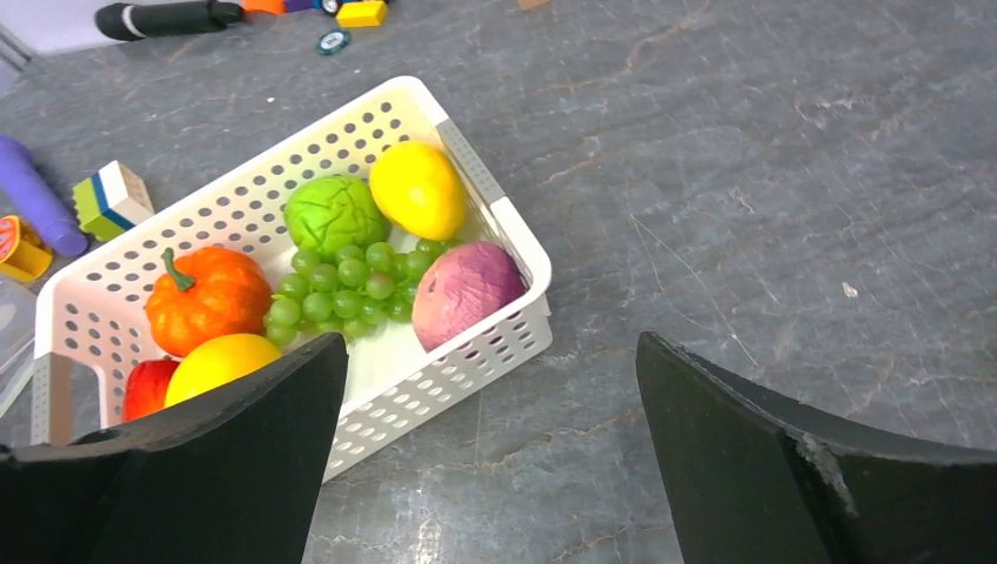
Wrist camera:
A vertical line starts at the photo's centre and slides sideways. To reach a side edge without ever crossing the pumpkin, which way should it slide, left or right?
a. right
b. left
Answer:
a
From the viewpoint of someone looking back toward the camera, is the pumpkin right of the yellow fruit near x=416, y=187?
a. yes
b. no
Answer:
a
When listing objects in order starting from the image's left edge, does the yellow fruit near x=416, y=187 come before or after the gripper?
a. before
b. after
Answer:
a
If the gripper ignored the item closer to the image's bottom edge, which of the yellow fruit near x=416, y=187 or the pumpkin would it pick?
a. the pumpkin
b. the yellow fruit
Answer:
b
